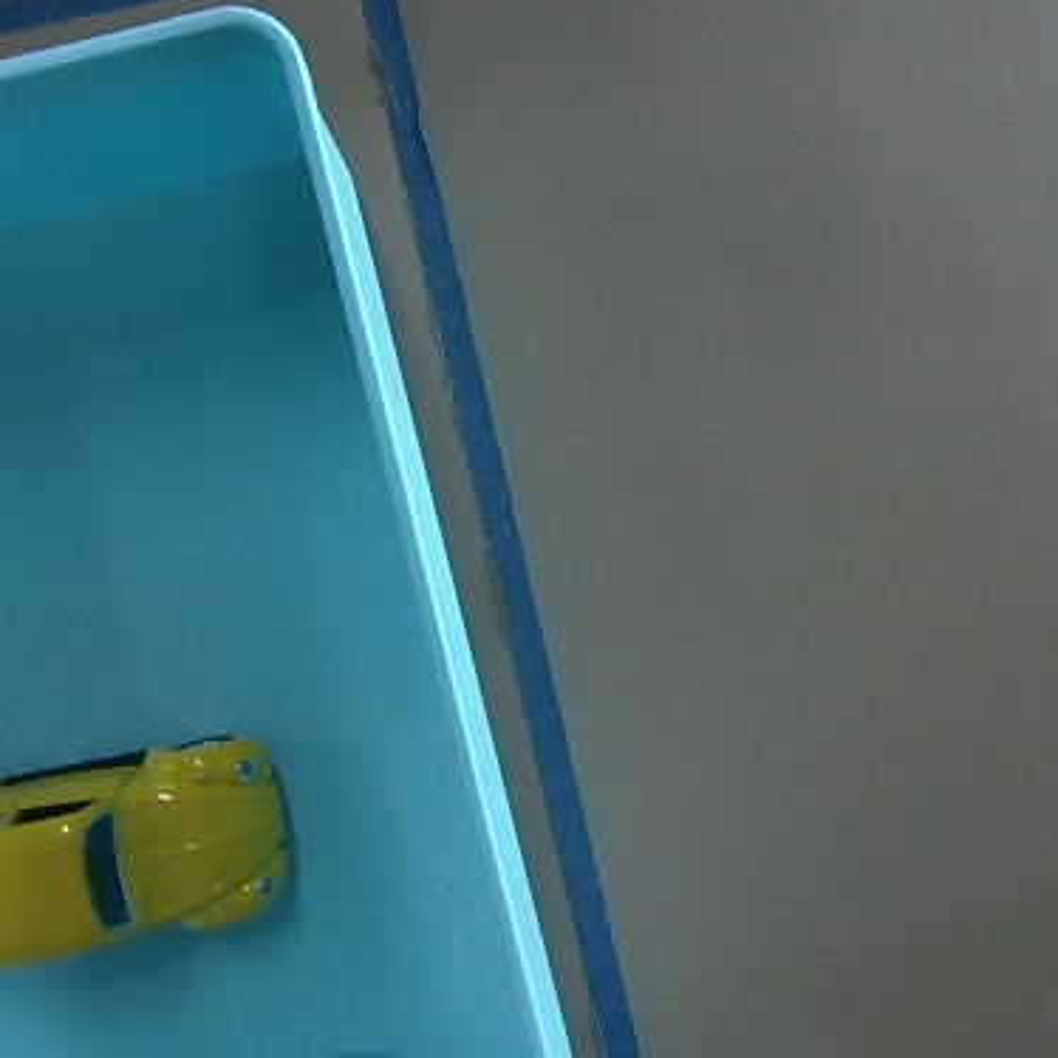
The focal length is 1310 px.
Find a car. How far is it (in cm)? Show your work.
Location: (35, 867)
Endpoints: (59, 767), (92, 948)
Size in pixels = √((92 - 59)² + (948 - 767)²) = 184 px
Physical size ≈ 5.0 cm
Distance from the camera = focal length · physical size / size in pixels = 1310 · 5.0 / 184 = 35.6 cm
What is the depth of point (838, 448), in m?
0.388
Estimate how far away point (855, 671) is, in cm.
38.7
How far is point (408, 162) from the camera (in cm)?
38.1
